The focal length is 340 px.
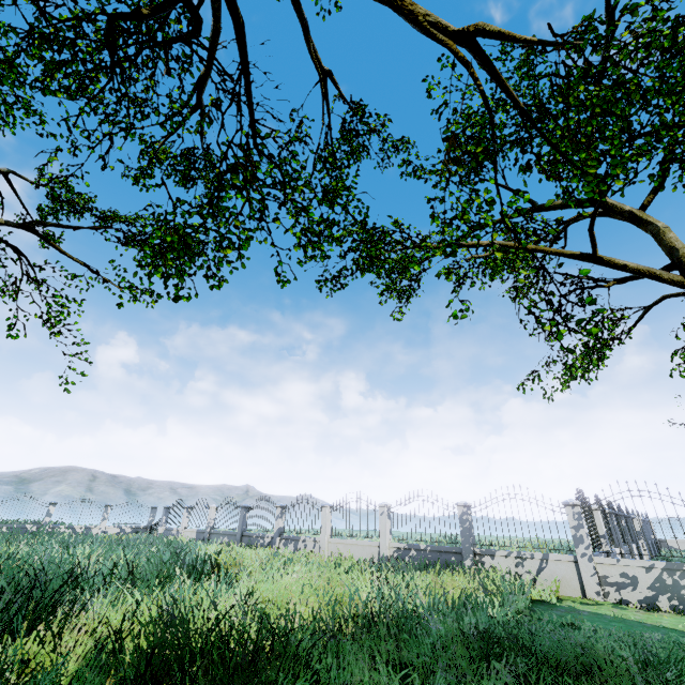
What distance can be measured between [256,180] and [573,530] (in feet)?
43.5

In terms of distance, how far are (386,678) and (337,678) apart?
0.91 m

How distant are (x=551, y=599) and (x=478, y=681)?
20.7 ft

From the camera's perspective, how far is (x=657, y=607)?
801cm

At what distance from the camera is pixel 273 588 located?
743 centimetres

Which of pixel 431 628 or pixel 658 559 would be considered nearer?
pixel 431 628

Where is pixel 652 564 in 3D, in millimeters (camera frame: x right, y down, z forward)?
(7506, 5380, 8297)

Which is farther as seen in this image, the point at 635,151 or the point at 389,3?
the point at 635,151

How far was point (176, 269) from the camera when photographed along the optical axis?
432 inches

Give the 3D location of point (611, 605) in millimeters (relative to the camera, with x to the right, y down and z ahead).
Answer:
(6392, 6239, 8133)

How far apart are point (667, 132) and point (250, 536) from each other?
26.1m

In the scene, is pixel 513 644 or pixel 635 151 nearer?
pixel 513 644

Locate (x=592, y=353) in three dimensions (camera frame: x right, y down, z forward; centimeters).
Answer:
(1549, 70, 2123)

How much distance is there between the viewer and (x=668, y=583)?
803 centimetres

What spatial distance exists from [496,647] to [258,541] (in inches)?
605

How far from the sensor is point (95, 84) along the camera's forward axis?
1102 centimetres

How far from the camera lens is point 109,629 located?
14.6 ft

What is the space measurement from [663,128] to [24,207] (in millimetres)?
38433

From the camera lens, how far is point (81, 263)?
19.9m

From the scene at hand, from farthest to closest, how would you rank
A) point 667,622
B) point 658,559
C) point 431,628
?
point 658,559 > point 667,622 > point 431,628

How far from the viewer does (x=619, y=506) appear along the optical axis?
17.3 metres

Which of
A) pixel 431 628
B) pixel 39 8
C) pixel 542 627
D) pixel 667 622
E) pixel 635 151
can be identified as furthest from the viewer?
pixel 635 151

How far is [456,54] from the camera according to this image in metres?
7.33
